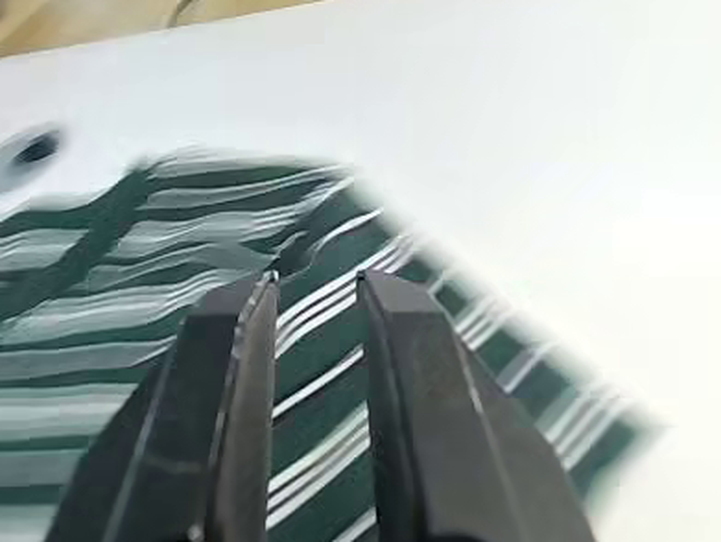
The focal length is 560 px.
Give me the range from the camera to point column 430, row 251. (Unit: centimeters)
Looks like 19.3 centimeters.

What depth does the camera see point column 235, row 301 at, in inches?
3.2 inches.

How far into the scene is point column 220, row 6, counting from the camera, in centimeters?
Somewhere near 39.3 centimeters.

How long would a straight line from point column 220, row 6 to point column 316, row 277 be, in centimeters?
Around 29.0 centimeters.

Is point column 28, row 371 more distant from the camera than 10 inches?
Nope

